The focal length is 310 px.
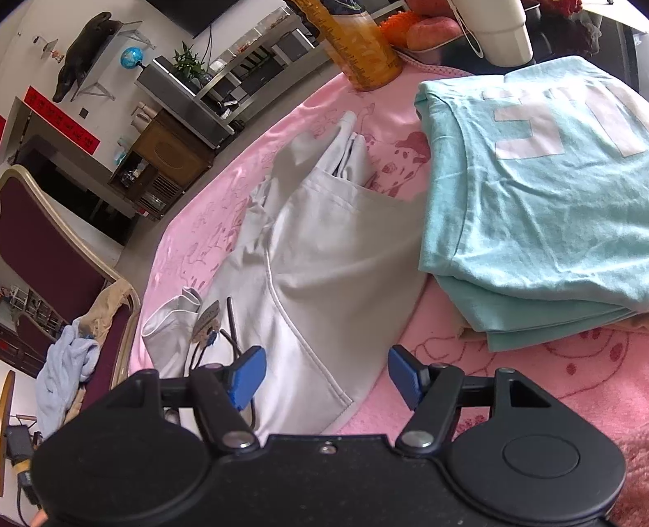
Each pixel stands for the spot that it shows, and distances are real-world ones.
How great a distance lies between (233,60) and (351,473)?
2.36 m

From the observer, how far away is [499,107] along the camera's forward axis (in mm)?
168

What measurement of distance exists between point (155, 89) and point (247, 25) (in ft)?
2.68

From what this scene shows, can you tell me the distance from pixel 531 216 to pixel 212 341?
0.26 meters

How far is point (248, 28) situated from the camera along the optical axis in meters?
1.69

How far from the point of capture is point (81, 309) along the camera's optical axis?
2.061 feet

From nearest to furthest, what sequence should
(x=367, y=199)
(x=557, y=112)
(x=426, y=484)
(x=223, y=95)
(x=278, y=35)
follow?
1. (x=426, y=484)
2. (x=557, y=112)
3. (x=367, y=199)
4. (x=278, y=35)
5. (x=223, y=95)

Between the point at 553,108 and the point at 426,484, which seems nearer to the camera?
the point at 426,484

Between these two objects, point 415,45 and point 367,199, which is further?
point 415,45

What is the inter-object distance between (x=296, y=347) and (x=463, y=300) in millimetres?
137

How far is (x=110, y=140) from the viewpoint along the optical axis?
2.10 metres

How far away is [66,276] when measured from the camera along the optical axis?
1.854ft

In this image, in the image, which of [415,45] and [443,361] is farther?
[415,45]

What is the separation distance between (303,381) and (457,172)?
178 millimetres

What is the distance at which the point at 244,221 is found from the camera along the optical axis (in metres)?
0.40

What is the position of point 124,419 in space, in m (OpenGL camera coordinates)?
(-0.047, -0.035, -0.053)

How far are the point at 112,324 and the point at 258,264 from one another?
0.44m

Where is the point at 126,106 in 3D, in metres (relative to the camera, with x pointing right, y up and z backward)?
(-1.645, 1.335, -1.918)

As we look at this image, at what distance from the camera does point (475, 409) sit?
0.13 meters

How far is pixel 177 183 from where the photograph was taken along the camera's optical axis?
222.9 cm

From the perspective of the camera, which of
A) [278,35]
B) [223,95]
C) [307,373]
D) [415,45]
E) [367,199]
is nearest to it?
[307,373]

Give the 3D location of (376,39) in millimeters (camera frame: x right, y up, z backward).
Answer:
(72, 322, -348)

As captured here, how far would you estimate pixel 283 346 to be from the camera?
9.44 inches
